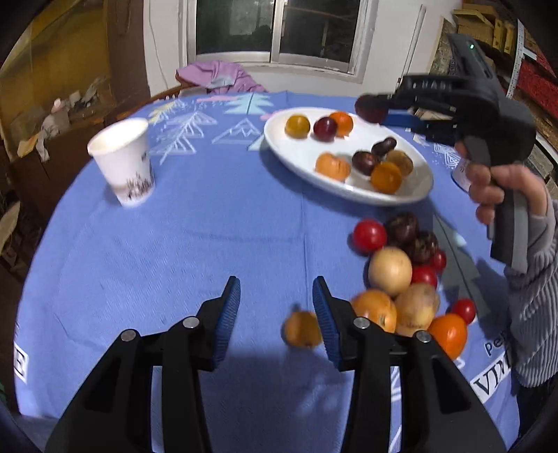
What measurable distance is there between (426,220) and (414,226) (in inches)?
3.51

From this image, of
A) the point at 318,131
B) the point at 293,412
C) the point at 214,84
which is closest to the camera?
the point at 293,412

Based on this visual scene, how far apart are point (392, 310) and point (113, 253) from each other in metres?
0.25

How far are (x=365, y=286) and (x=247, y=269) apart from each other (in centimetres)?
10.5

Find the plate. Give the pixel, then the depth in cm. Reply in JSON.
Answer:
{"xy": [296, 153], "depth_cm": 28.6}

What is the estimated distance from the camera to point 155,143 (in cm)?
30.4

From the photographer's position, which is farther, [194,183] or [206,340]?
[194,183]

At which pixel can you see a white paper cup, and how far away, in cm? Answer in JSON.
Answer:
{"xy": [123, 161], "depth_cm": 16.5}

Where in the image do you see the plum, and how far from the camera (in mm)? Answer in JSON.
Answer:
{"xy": [369, 108], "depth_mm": 187}

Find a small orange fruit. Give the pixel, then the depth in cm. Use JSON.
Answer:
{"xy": [301, 328], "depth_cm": 13.2}

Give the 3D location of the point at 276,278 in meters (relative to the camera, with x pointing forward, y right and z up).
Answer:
(0.173, 0.001, -0.041)

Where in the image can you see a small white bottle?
[459,174]

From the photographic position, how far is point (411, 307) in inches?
4.94

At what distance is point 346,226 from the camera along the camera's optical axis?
0.22 m

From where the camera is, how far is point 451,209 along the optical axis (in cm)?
26.2

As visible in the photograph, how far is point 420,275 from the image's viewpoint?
15.7 centimetres

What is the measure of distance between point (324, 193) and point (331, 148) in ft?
0.35

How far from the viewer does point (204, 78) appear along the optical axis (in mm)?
818

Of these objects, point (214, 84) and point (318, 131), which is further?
point (214, 84)

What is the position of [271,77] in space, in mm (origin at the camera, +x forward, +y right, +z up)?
(1088, -26, 941)

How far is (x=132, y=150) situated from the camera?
0.16 m

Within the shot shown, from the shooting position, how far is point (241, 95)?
0.46 m
